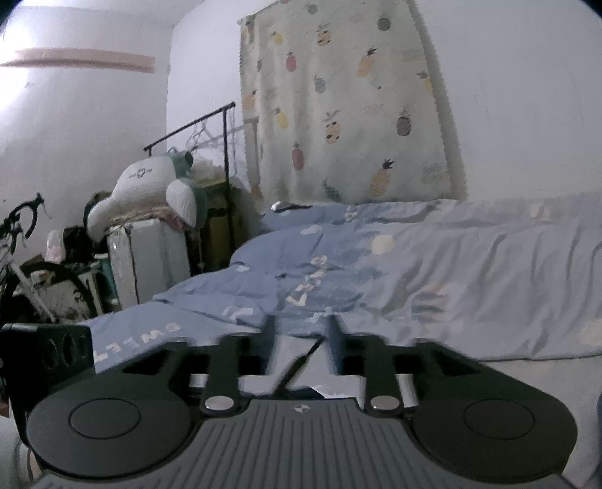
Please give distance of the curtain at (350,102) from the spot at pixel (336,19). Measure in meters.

distance from the curtain at (350,102) to the spot at pixel (336,19) is roughly 0.56 m

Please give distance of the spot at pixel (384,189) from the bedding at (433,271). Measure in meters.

The Euclidean distance from the spot at pixel (384,189) to the bedding at (433,271) measures 0.63 m.

